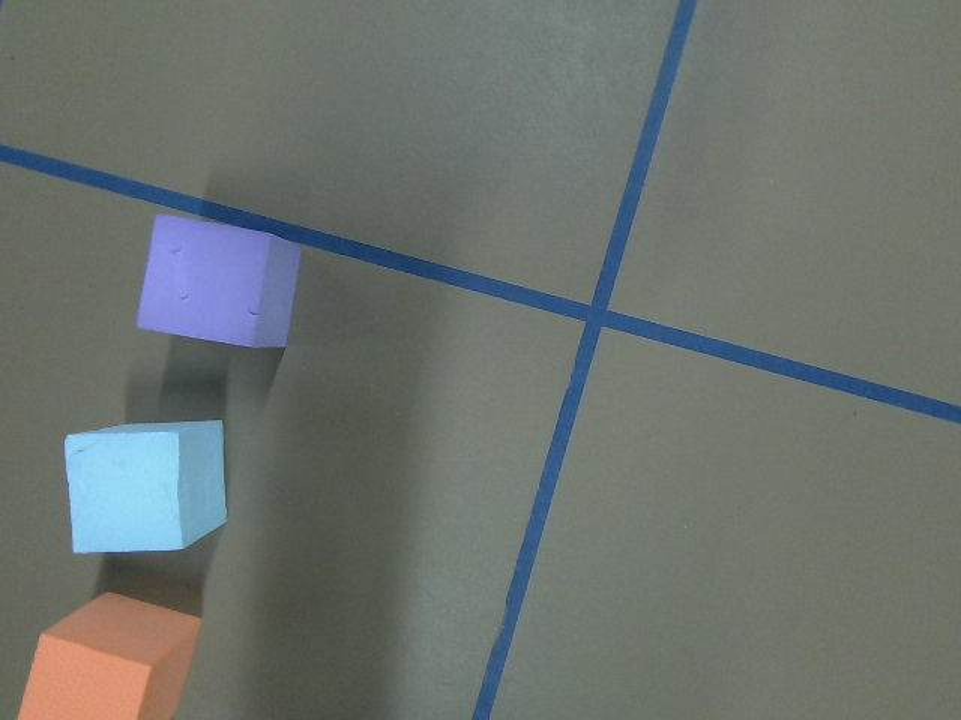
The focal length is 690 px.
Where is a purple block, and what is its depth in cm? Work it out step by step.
Location: (221, 281)
Opposite edges: (145, 270), (294, 295)
Size in pixels = sqrt((294 - 145)^2 + (295 - 270)^2) = 151 px
True size: about 8.0 cm
Distance = focal length * true size / size in pixels = 690 * 8.0 / 151 = 36.6 cm
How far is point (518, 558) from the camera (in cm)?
41.8
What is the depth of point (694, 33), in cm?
41.0
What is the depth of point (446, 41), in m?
0.411
